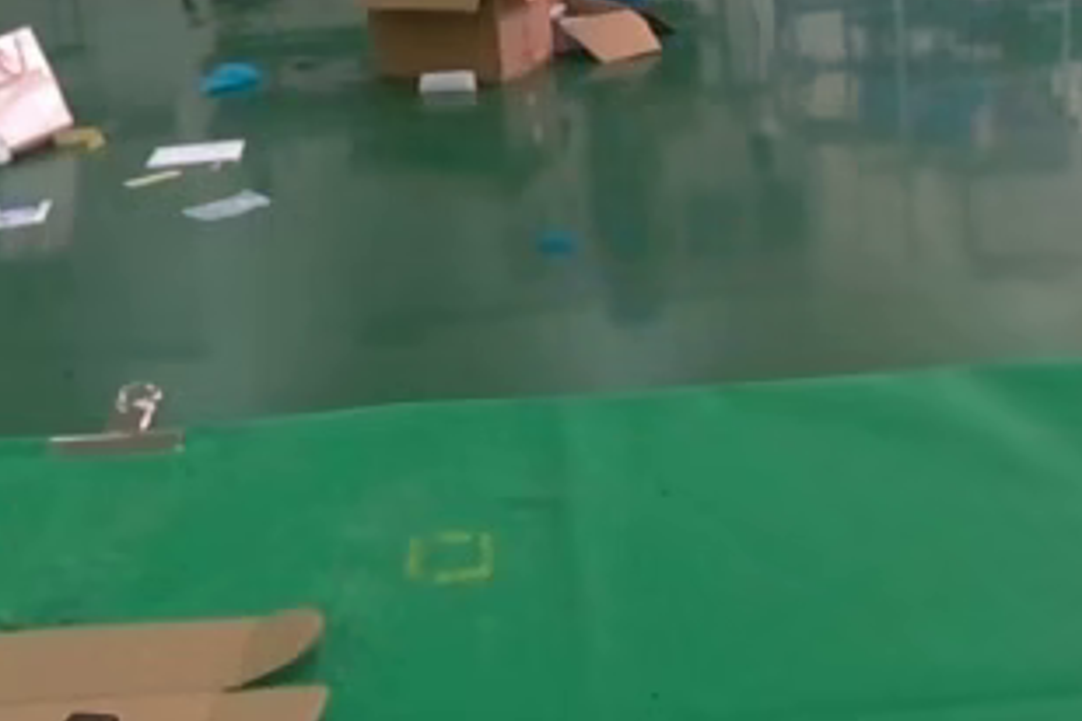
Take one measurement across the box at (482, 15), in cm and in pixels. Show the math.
Actual span ≈ 59.7 cm
Endpoints: (371, 21), (552, 12)
Span in the image = √((552 - 371)² + (21 - 12)²) = 181 px
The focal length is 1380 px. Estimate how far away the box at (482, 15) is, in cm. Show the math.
Distance = focal length × actual span / span in the image = 1380 × 59.7 / 181 = 455.2 cm
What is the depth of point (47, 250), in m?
3.433
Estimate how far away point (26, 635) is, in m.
0.594
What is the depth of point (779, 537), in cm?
62.5
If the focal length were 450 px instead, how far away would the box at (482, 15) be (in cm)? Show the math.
Distance = focal length × actual span / span in the image = 450 × 59.7 / 181 = 148.4 cm
